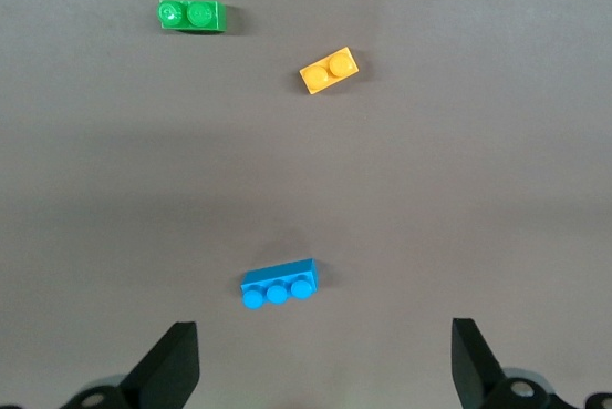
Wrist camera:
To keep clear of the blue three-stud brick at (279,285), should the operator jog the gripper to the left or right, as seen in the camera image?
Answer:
right
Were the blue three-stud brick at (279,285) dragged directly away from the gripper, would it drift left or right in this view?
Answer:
left
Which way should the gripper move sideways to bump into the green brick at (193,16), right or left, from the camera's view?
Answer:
left
